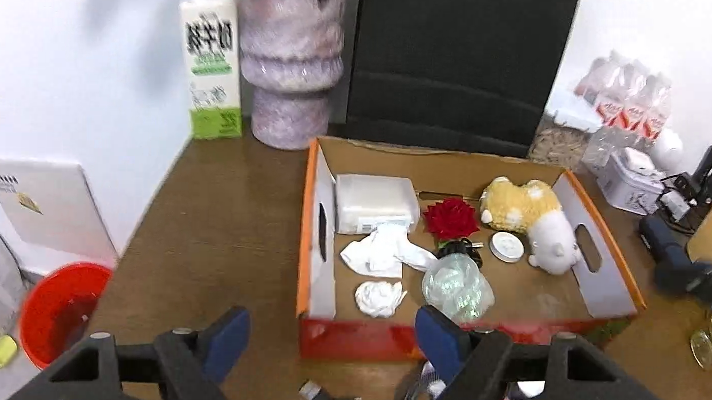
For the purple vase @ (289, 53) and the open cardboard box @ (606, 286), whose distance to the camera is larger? The purple vase is further away.
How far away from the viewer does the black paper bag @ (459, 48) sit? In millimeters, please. Its depth is about 390 mm.
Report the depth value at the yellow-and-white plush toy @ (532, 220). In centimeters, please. Depth: 39.1 cm.
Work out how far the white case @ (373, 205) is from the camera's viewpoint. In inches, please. It's 15.1 in away.
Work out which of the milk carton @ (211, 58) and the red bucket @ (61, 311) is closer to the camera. The closer one is the milk carton.
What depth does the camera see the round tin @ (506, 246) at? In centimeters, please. Roughly 39.4 cm.
